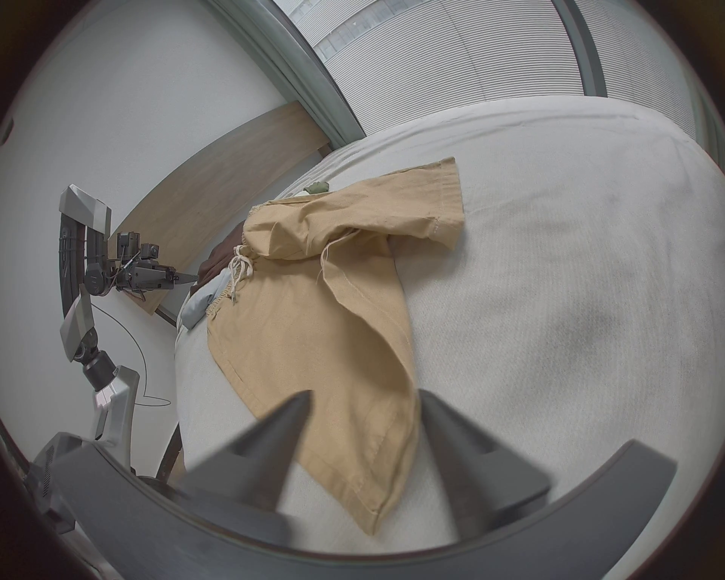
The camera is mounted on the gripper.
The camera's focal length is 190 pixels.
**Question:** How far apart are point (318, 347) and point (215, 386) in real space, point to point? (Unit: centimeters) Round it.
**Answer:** approx 19 cm

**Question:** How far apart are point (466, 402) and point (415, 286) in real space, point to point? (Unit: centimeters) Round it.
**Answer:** approx 9 cm

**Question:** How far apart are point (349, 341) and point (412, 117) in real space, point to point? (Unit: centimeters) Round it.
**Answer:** approx 131 cm

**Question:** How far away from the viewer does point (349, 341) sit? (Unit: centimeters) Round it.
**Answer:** Looks like 15 cm.

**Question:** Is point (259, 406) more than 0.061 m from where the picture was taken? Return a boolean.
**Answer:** True

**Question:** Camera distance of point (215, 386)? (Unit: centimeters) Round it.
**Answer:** 21 cm or so.

